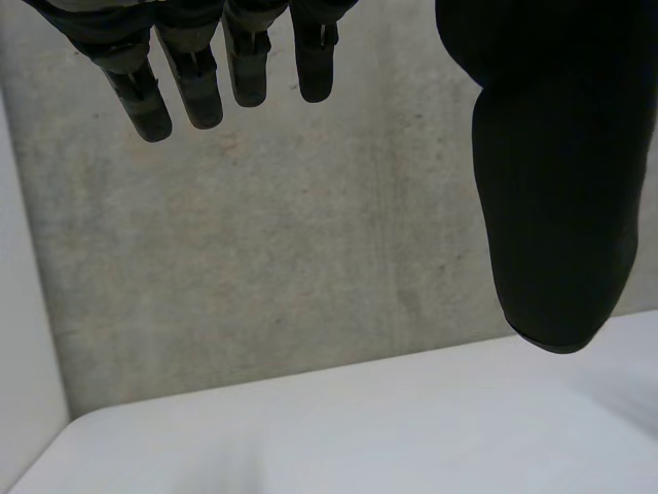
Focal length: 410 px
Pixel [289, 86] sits 25.9 inches from the camera.
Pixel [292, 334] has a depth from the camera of 28.0 inches.
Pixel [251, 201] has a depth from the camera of 26.4 inches.
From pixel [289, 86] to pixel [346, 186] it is 7.4 inches.
